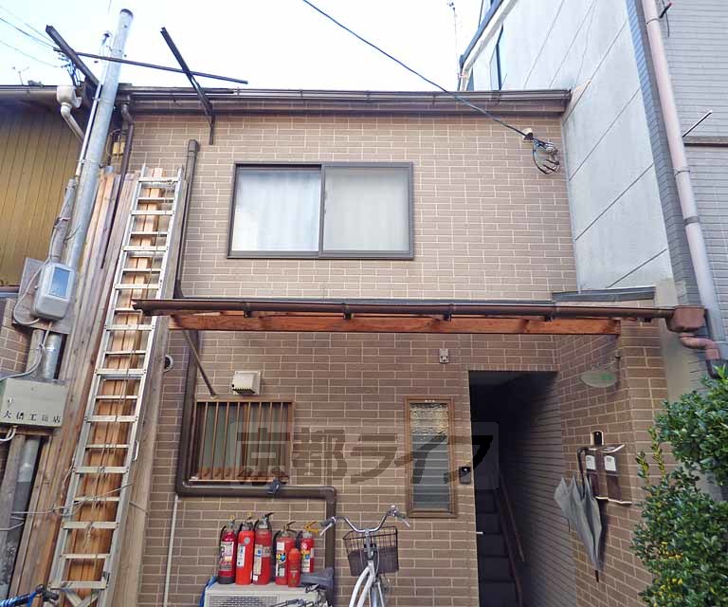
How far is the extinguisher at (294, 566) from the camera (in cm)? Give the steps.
Edge pixels: (294, 546), (294, 587)
Actual span ~ 27.6 cm
Span in pixels = 587 - 546 = 41 px
Focal length ~ 440 px
Depth = focal length * actual span / span in pixels = 440 * 27.6 / 41 = 296.2 cm
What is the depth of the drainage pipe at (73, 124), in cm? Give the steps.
Edge pixels: (63, 102), (81, 141)
Actual span ~ 38.6 cm
Span in pixels = sqrt((81 - 63)**2 + (141 - 102)**2) = 43 px
Depth = focal length * actual span / span in pixels = 440 * 38.6 / 43 = 395.0 cm
